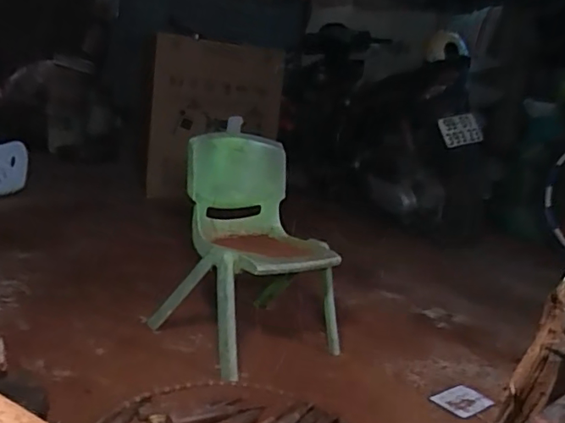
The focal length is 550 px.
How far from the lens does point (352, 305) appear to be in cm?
181.8

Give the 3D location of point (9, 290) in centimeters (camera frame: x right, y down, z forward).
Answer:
(-79.6, 23.1, 160.0)

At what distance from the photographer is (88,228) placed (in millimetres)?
2079

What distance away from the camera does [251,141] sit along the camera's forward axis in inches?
56.89

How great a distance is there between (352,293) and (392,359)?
47.1 centimetres

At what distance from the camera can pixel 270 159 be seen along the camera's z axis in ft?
4.754

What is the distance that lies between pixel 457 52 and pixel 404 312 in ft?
3.710

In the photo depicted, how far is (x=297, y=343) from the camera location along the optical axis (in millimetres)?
1463

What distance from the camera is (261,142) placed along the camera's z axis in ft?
4.771

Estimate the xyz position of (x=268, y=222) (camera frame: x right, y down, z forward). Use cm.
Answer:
(-3.8, 2.8, 146.3)

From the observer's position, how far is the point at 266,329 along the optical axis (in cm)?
149.6

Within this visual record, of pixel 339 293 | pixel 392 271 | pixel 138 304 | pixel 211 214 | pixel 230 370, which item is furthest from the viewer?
pixel 392 271

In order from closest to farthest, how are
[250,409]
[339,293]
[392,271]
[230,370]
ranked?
[250,409] → [230,370] → [339,293] → [392,271]

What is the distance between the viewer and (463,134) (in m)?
2.350

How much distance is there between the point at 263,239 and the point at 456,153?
1422 mm

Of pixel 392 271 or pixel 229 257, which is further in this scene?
pixel 392 271

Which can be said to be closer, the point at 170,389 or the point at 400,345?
the point at 170,389

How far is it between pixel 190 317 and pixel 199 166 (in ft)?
1.375

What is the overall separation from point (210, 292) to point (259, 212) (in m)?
0.268

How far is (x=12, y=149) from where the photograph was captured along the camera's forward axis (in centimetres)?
264.5

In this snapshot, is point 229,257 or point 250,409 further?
point 229,257

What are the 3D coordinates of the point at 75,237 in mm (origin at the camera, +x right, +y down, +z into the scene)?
(-774, 97, 2053)

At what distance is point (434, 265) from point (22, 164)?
6.510 ft
